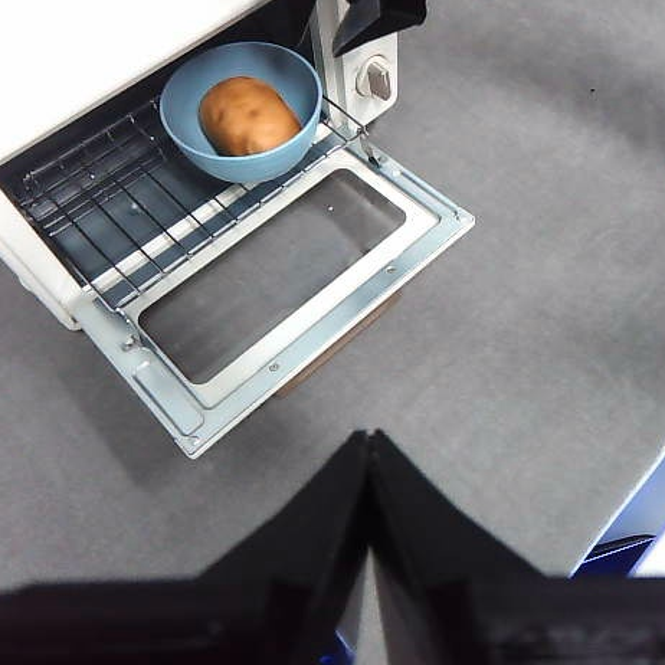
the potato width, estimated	62 mm
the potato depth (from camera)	482 mm
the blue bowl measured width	117 mm
